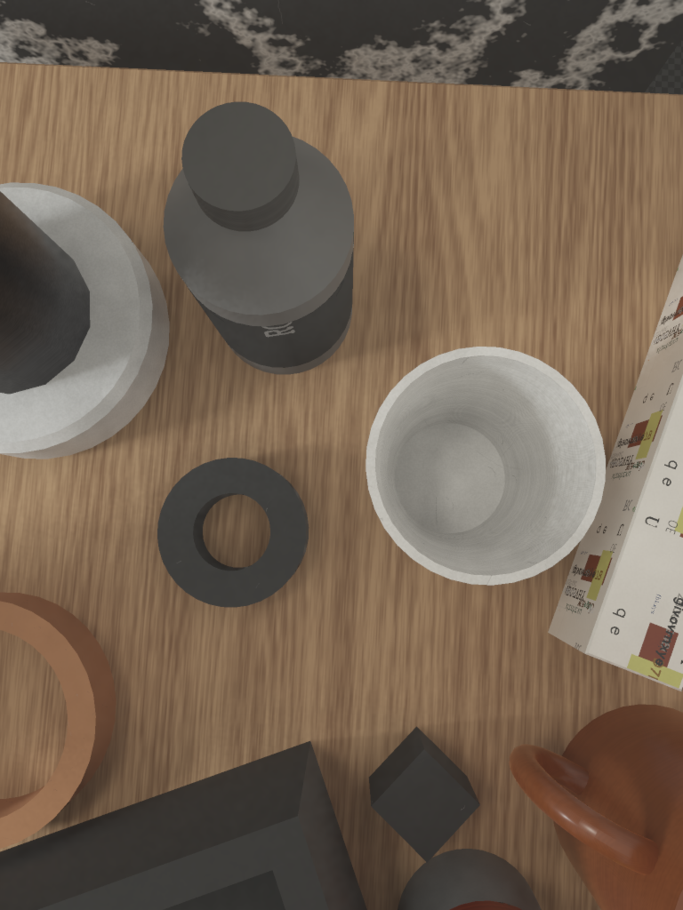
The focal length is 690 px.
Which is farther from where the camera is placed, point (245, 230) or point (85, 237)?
point (85, 237)

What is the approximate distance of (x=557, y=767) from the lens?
0.27 metres

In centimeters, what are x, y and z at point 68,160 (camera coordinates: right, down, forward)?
(-12.6, -13.7, 32.0)

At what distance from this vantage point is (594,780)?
0.26m

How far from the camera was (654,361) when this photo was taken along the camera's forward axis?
0.970ft

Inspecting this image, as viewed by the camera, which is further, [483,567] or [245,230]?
[483,567]

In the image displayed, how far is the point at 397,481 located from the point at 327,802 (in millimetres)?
136

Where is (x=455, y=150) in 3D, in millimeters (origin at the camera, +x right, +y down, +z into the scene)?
(53, -141, 319)

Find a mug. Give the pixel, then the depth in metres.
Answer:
(626, 791), 0.238 metres

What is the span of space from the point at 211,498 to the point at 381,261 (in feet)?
0.43

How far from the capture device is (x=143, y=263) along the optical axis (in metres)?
0.28

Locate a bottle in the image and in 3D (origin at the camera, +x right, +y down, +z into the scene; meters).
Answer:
(263, 238), at (-0.022, -0.062, 0.198)

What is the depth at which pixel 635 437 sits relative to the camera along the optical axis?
0.933 ft

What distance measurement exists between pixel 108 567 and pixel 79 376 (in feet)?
0.28

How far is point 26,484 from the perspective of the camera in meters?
0.31

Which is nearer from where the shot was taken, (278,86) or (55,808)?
(55,808)

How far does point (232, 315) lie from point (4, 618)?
15.9 centimetres

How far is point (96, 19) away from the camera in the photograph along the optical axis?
50.3 cm

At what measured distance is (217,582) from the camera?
0.931 feet
